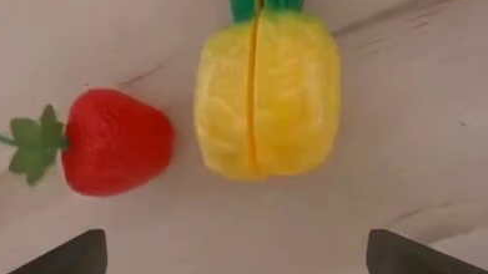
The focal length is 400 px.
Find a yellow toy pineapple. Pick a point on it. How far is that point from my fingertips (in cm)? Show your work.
Where the fingertips would meet: pixel (243, 240), depth ~ 10.9 cm
Yellow toy pineapple: pixel (267, 95), depth ~ 11.7 cm
Forward = object depth - fingertip depth = 11.7 - 10.9 = 0.8 cm
Right of the fingertips ~ 0.8 cm
Down from the fingertips ~ -4.1 cm
Distance = sqrt(forward**2 + right**2 + down**2) = sqrt(0.8**2 + 0.8**2 + (-4.1)**2) = 4.3 cm
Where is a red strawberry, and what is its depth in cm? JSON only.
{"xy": [115, 140], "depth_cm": 14.1}
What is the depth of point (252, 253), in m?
0.176
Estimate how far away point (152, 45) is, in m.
0.163
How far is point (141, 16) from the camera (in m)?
0.162
